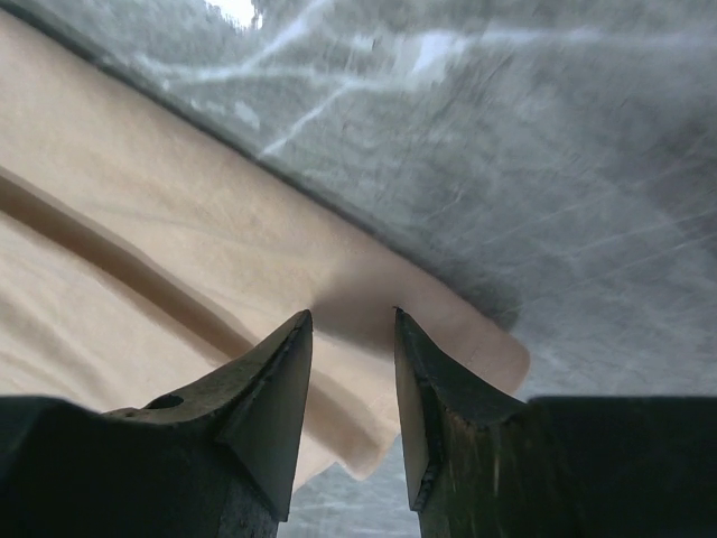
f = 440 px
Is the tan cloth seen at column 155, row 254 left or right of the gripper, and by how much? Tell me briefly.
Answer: Close to 7.6 centimeters to the left.
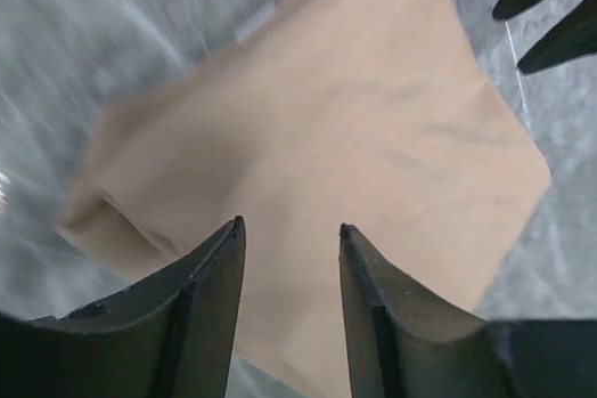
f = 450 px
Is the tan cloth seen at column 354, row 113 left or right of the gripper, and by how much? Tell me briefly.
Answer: Close to 2.9 centimeters to the right.
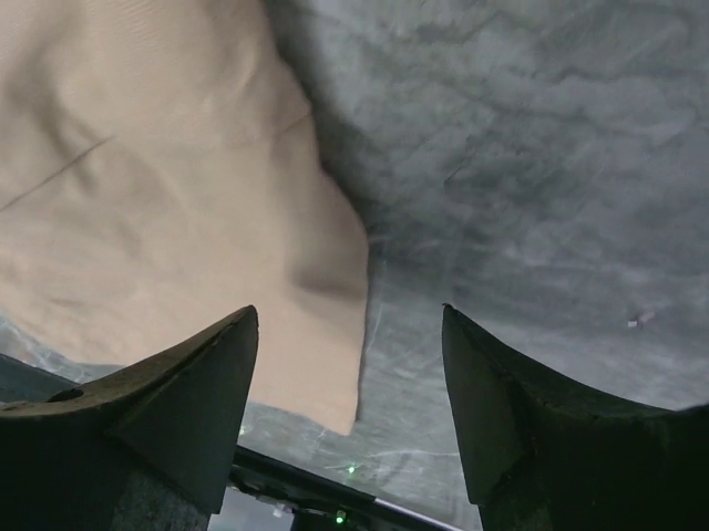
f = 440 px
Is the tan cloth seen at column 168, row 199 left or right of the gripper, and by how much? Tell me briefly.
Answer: Close to 6.1 centimeters to the left.
